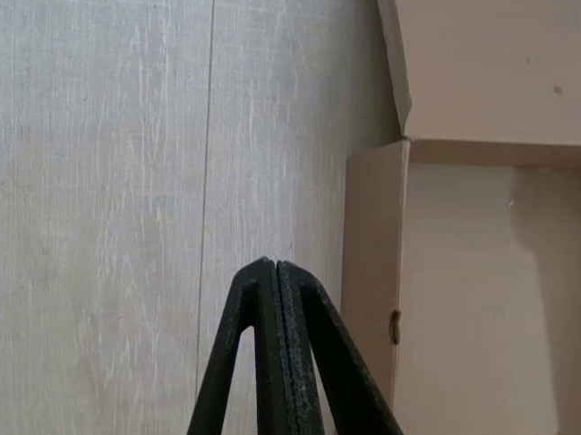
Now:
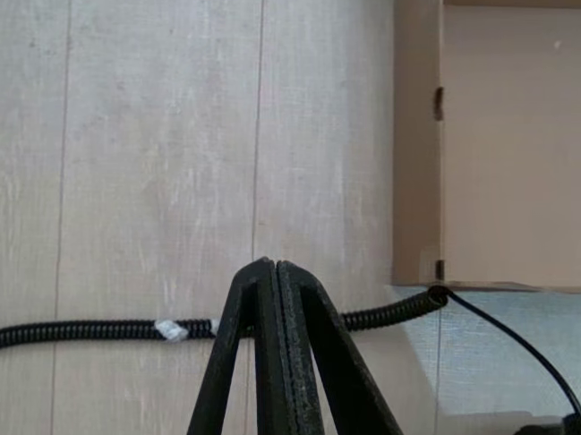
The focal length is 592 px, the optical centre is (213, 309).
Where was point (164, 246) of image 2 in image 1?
[100, 422]
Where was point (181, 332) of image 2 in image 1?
out of view
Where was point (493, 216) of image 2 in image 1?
[434, 379]
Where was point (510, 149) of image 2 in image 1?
[453, 313]
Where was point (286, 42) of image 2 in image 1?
[231, 202]
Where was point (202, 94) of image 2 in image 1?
[140, 259]
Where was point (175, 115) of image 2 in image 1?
[110, 282]
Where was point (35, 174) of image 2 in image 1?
out of view
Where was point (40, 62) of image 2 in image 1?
out of view
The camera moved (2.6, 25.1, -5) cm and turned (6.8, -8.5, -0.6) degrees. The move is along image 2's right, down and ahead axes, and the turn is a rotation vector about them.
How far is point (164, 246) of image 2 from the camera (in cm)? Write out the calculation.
Match in image 1: (100, 422)
Lens distortion: small
With the camera's turn undone = (100, 422) rotated by (-6.8, 8.5, 0.6) degrees = (186, 494)
Disparity in y = 494 - 246 = 248 px
Pixels from centre = 494 - 309 = 185 px
Depth = (focal length · move down - pixels from centre · move ahead) / disparity = (592 · 25.1 - 185 · (-5)) / 248 = (14859.2 - (-925)) / 248 = 15784.2 / 248 = 63.6 cm
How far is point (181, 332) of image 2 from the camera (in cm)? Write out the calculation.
Match in image 1: out of view, so can't triangulate
Estimated depth ≈ 62.0 cm
